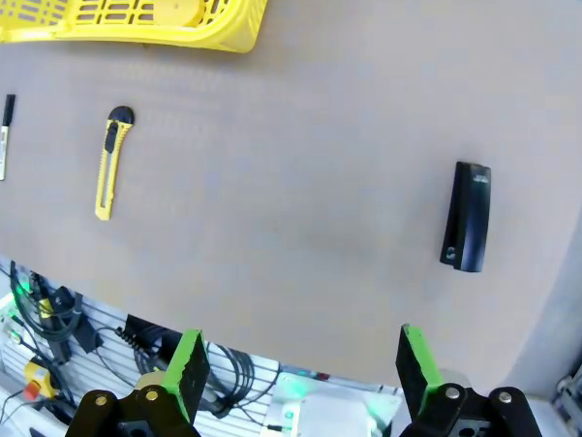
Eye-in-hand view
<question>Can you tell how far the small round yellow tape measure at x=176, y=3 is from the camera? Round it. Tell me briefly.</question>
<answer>I'd say 0.32 m.</answer>
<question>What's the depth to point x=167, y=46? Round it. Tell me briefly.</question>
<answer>Somewhere near 0.36 m.</answer>
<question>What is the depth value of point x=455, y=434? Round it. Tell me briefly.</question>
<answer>It's roughly 0.08 m from the lens.</answer>
